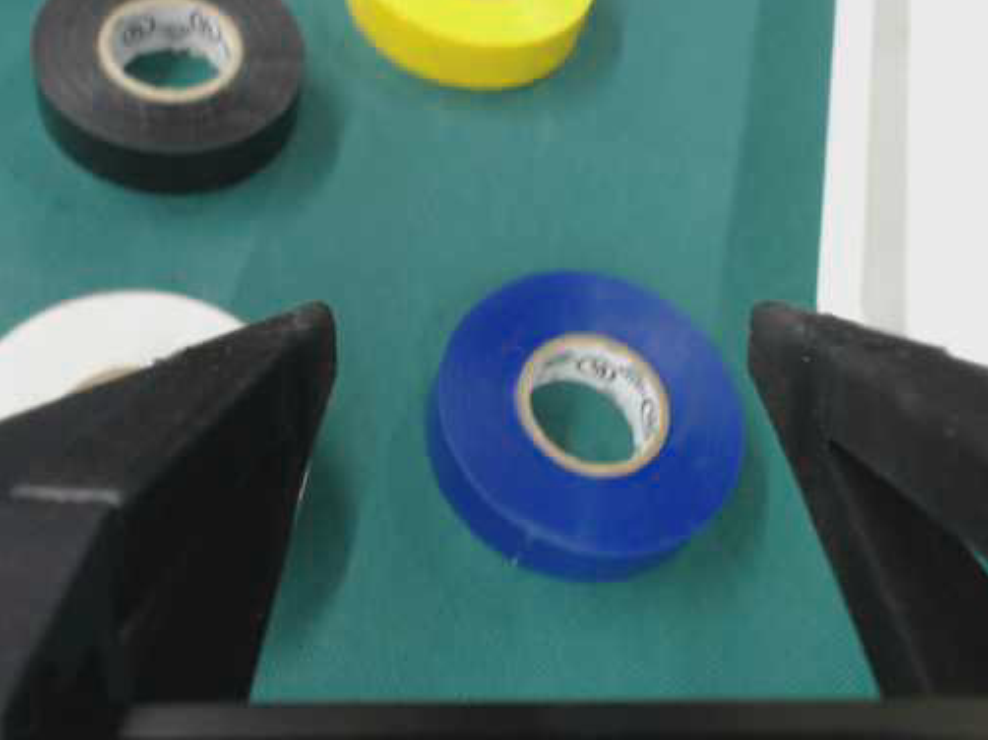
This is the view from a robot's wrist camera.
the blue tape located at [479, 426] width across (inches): 3.0
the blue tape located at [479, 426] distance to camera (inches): 11.5
